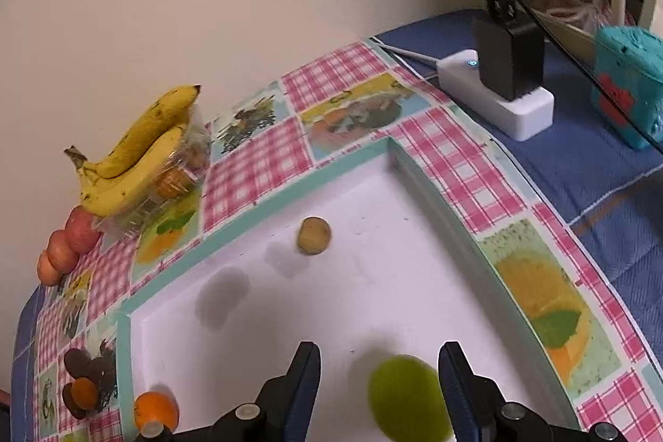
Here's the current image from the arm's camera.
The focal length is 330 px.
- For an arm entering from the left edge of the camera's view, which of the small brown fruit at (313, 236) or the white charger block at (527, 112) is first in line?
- The small brown fruit.
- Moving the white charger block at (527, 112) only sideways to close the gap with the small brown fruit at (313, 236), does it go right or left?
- Left.
